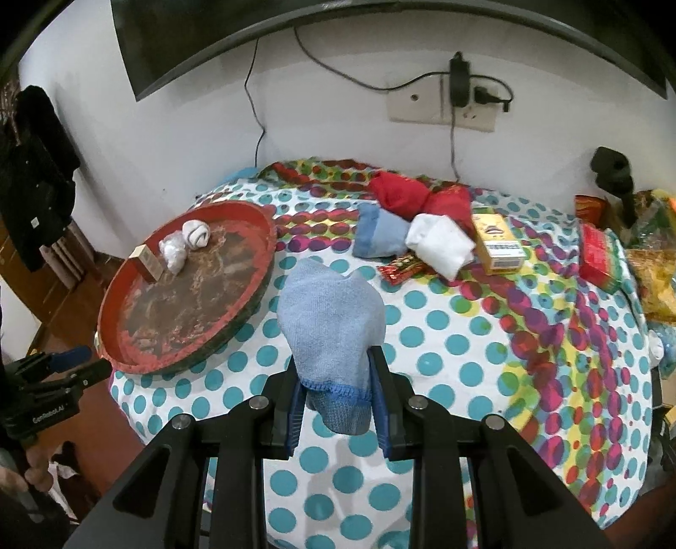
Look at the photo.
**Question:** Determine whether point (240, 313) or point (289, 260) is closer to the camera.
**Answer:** Point (240, 313)

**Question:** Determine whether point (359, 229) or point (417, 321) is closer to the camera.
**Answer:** Point (417, 321)

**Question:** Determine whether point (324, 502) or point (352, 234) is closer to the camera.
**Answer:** Point (324, 502)

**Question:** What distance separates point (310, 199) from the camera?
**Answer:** 42.8 cm

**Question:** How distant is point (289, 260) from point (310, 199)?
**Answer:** 14.6 cm

